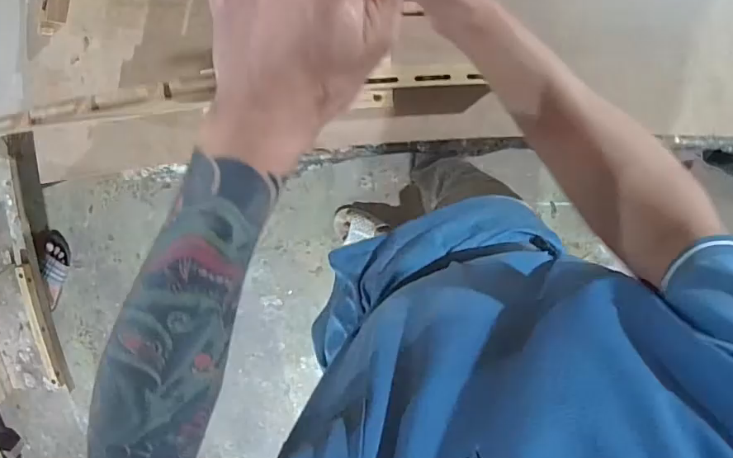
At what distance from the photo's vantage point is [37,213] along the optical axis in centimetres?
132.7

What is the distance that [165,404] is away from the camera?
24.3 cm

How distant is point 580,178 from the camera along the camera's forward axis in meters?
0.326

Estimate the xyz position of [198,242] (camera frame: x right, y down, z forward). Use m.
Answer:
(-0.081, 0.006, 0.234)

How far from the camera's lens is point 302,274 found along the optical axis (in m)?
1.456

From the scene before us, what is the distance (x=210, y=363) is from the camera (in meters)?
0.258

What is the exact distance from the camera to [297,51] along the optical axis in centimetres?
21.5

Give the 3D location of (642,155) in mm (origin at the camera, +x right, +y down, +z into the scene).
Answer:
(182, -50, 297)

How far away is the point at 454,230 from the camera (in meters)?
0.583

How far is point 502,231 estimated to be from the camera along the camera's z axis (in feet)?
1.857

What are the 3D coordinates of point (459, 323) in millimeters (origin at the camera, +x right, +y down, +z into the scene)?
(70, 71, 371)

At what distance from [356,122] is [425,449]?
360 millimetres

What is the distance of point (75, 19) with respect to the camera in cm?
49.9
